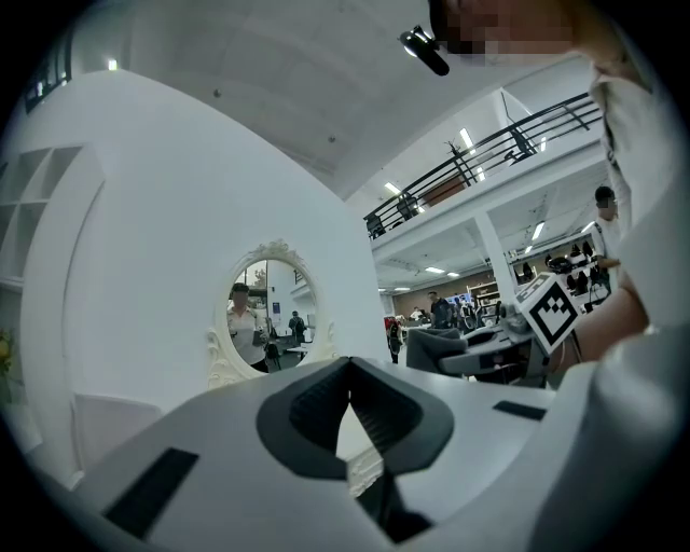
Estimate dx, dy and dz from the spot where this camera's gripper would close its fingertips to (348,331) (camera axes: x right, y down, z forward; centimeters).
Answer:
(0.8, 29.5, 85.2)

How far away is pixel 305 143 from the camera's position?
3.60 metres

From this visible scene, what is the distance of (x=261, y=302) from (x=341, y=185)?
508.7cm

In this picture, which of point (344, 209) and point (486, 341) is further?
point (344, 209)

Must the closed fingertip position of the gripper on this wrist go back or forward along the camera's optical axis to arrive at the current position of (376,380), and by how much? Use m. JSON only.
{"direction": "back", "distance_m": 0.029}

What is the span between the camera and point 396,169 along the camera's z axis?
14.077 feet

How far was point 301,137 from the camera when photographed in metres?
3.41

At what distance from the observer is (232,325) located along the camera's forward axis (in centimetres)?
59.5

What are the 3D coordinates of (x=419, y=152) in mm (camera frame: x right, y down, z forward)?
(2022, -3347, 3634)

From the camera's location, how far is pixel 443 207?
2466 mm

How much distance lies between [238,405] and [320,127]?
491.3 cm

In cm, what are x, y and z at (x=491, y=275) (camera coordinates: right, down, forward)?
(603.5, 4.4, 548.4)

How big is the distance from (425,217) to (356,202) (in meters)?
3.33

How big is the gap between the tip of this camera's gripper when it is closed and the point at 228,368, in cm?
70.2

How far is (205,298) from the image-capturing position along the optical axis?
0.55 meters

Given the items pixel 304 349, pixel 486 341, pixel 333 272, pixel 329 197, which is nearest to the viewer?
pixel 486 341

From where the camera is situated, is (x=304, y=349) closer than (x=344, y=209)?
Yes

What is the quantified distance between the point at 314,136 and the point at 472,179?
3.82 m

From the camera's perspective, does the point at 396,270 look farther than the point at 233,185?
Yes

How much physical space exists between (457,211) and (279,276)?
289.5 centimetres

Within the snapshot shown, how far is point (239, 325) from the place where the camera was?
622 millimetres

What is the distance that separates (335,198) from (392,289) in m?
5.53

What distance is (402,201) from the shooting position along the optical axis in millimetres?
3428

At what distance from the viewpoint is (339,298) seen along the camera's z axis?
39.11 inches

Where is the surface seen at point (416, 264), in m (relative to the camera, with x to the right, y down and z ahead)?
(2.159, -0.299, 4.756)

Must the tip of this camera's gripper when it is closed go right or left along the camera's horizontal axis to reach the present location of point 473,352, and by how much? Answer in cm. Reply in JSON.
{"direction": "right", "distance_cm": 15.3}

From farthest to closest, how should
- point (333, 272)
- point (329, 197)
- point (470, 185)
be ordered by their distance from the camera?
point (470, 185), point (329, 197), point (333, 272)
